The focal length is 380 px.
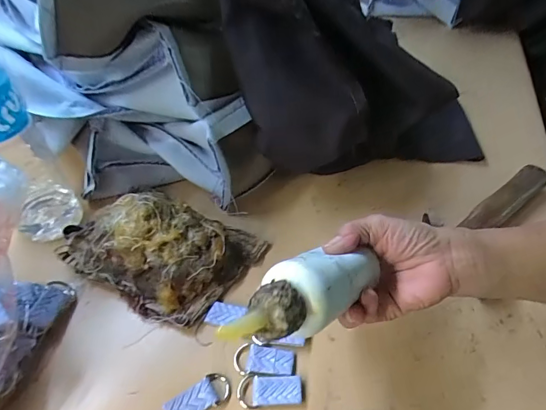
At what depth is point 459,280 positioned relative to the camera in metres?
0.259

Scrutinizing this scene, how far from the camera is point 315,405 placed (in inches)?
11.28

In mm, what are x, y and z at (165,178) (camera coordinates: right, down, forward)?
(-123, -30, 443)

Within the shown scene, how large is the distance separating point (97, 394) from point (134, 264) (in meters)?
0.103

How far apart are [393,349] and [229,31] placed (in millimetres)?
317

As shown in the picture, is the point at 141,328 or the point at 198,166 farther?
the point at 198,166

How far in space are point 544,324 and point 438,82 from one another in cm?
26.9

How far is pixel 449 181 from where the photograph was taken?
0.458 metres

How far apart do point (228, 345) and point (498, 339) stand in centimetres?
23.7

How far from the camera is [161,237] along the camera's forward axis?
336 mm

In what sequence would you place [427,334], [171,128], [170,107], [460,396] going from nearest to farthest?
[460,396] < [427,334] < [170,107] < [171,128]

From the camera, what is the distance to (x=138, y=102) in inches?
14.72

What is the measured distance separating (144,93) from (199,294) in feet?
0.642

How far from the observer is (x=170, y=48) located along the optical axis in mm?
326

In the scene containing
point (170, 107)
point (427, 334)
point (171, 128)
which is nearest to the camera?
point (427, 334)

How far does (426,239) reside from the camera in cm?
26.1

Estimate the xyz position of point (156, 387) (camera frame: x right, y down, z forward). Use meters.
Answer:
(-0.091, 0.143, 0.301)

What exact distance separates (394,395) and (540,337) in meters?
0.148

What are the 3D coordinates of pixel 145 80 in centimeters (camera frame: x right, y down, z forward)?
(-11.6, -11.5, 35.7)

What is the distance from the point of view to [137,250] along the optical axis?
33.5 centimetres

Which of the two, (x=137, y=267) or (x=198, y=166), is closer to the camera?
(x=137, y=267)

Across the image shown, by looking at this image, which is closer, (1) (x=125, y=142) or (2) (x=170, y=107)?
(2) (x=170, y=107)

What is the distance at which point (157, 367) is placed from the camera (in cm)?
31.2
